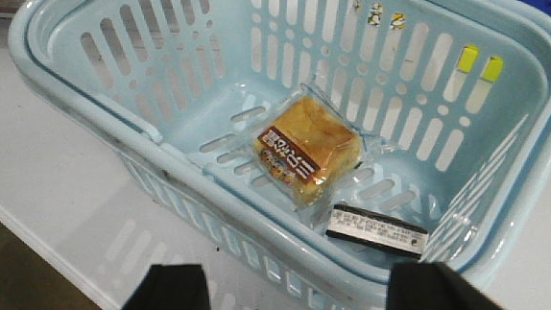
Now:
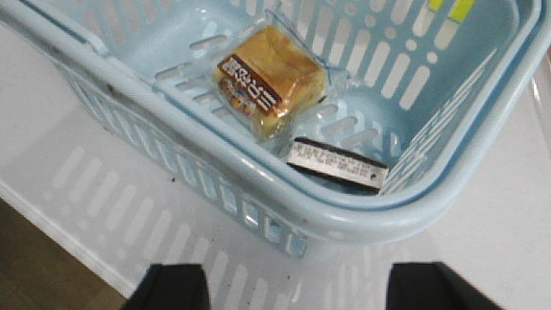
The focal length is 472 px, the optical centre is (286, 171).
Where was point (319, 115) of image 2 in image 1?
[356, 179]
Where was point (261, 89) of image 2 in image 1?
[300, 159]
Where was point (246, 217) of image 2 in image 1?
[289, 286]
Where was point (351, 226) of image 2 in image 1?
hidden
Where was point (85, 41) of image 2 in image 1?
[143, 131]
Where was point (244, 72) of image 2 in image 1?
[283, 143]
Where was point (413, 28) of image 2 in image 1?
[443, 94]
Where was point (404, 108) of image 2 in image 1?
[441, 170]
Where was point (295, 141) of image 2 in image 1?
[334, 208]
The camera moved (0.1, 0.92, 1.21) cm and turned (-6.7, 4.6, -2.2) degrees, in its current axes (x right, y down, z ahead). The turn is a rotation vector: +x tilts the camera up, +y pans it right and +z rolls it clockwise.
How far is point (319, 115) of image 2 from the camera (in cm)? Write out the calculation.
In image 1: (356, 179)
Lens distortion: small
Without the rotation = (356, 179) rotated by (6.7, -4.6, 2.2) degrees = (319, 126)
Disparity in y = 126 - 115 = 11 px
Pixels from centre = 126 - 171 = -45 px
Depth = (focal length × move down - pixels from centre × move ahead) / disparity = (472 × 0.92 - (-45) × 1.21) / 11 = (434.24 - (-54.45)) / 11 = 488.69 / 11 = 44.4 cm
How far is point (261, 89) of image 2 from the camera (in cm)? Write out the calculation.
In image 1: (300, 159)
Lens distortion: small
Without the rotation = (300, 159) rotated by (6.7, -4.6, 2.2) degrees = (264, 103)
Disparity in y = 103 - 89 = 14 px
Pixels from centre = 103 - 171 = -68 px
Depth = (focal length × move down - pixels from centre × move ahead) / disparity = (472 × 0.92 - (-68) × 1.21) / 14 = (434.24 - (-82.28)) / 14 = 516.52 / 14 = 36.9 cm
